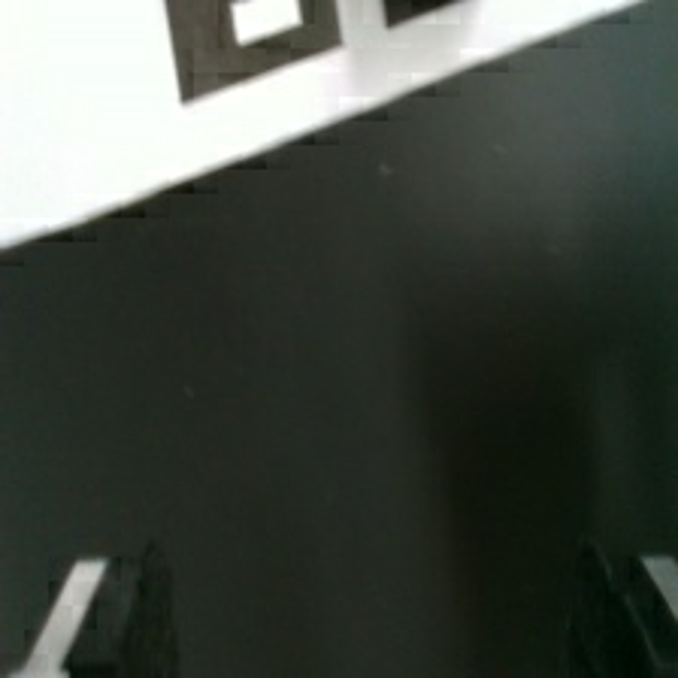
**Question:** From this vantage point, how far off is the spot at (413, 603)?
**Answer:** 15.0 cm

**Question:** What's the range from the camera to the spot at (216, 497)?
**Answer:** 13.8 cm

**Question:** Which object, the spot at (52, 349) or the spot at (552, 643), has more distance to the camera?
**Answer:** The spot at (552, 643)

